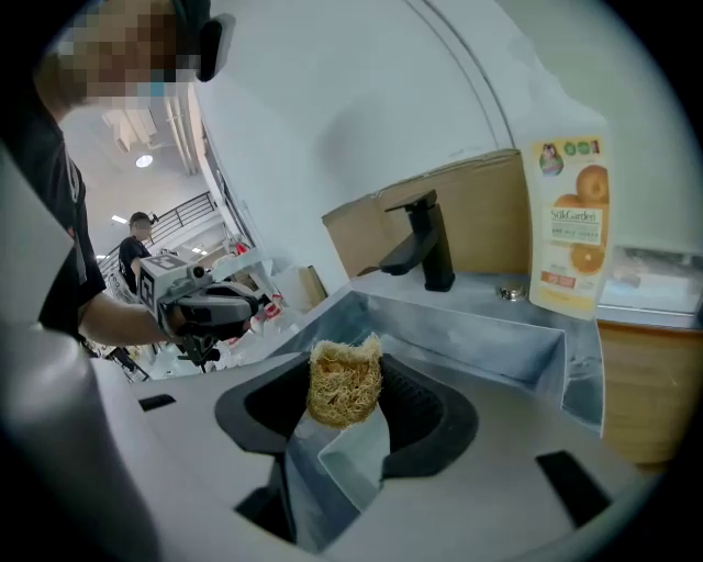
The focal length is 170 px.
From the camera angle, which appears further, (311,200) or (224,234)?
(224,234)

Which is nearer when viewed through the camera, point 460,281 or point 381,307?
point 460,281

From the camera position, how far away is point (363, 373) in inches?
3.61

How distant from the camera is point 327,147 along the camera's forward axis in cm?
41.9

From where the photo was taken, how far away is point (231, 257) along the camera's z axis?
101.2cm

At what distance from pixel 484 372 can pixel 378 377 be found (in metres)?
0.266

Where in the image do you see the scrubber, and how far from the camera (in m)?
[343, 379], 0.091 m

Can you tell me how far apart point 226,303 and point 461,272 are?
384 millimetres

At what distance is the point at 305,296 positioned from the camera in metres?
1.134

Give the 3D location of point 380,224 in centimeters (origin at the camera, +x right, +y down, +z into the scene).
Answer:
(7.8, -13.7, 41.8)

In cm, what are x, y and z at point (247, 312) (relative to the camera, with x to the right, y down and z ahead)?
(-11.9, 4.1, 17.1)

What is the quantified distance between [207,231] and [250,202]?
5634 millimetres

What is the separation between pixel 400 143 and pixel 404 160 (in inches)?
1.55

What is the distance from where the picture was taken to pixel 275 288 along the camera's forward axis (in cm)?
111.3

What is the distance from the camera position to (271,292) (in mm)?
1179

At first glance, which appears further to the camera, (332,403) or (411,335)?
(411,335)

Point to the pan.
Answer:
[357, 456]

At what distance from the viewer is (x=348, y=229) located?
1.757 ft

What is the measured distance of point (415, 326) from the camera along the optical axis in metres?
0.304
